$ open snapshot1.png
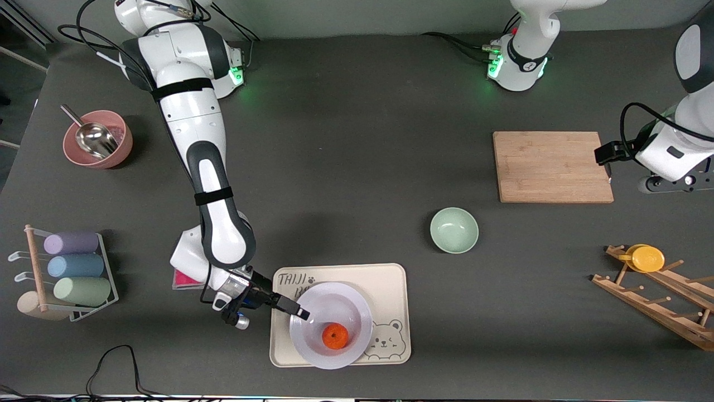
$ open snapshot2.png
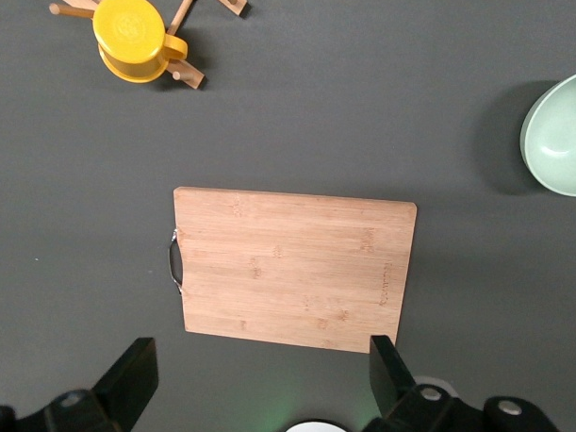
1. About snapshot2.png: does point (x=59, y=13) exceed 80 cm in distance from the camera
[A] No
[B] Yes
A
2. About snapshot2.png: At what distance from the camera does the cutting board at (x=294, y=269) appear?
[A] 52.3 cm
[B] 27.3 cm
A
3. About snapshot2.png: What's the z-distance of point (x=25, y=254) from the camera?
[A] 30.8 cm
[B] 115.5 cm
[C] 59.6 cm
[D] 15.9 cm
C
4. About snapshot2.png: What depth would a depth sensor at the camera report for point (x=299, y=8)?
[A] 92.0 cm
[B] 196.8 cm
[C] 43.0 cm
C
